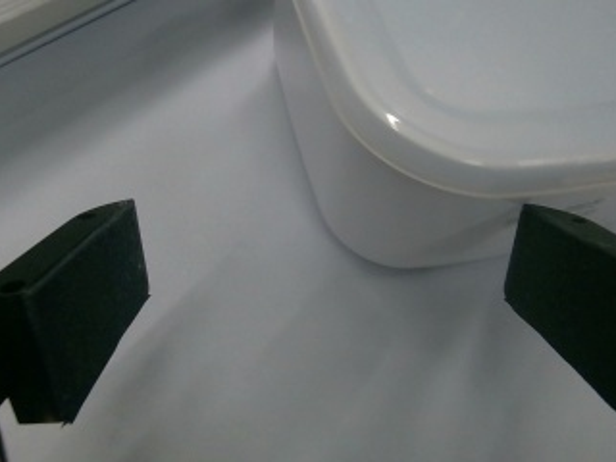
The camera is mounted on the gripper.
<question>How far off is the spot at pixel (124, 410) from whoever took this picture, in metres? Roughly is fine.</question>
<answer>Around 0.11 m.</answer>
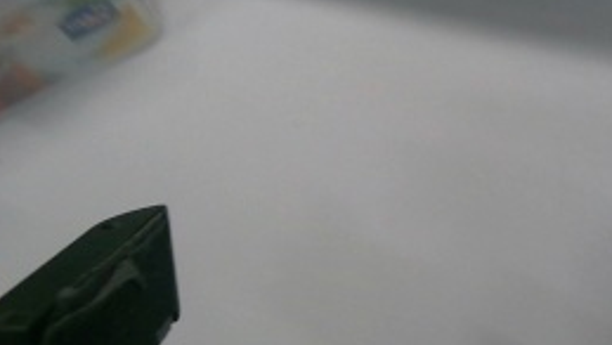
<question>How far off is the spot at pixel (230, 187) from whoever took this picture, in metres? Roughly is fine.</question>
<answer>Around 0.22 m.</answer>
